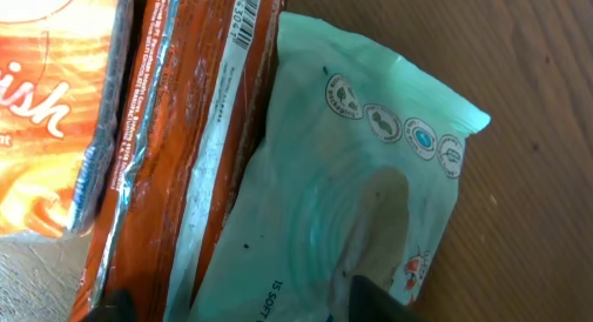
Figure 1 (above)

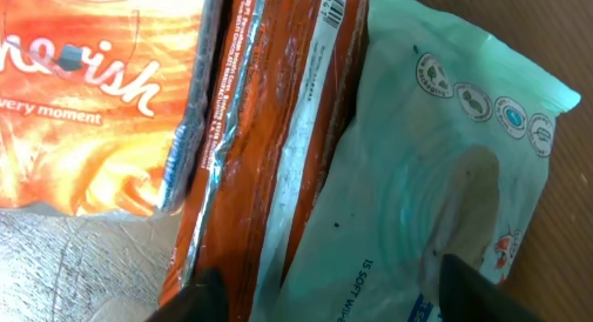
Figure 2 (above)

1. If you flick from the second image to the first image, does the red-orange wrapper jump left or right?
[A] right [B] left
[B] left
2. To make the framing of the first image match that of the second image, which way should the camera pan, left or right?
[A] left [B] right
[A] left
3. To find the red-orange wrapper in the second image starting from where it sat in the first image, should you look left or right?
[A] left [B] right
[B] right
